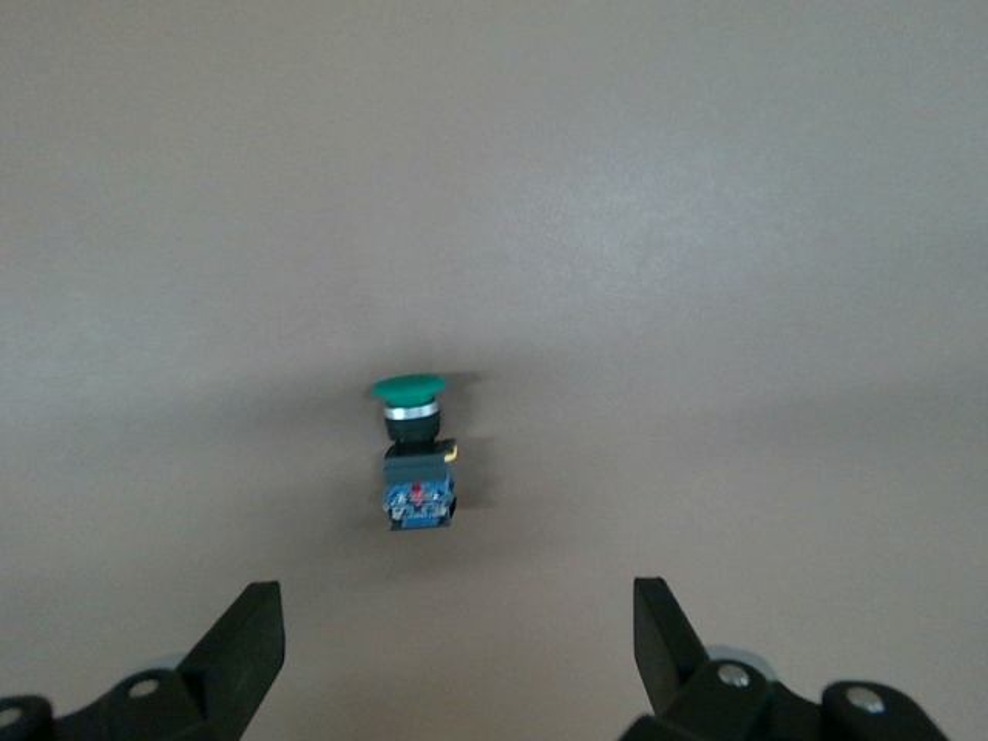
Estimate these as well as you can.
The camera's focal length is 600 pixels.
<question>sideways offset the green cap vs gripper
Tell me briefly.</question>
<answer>Estimate: 3.6 cm to the left.</answer>
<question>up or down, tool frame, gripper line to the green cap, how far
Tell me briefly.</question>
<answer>3.2 cm up relative to the gripper axis.</answer>
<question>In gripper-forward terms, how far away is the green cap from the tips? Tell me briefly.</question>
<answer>15.2 cm ahead.</answer>
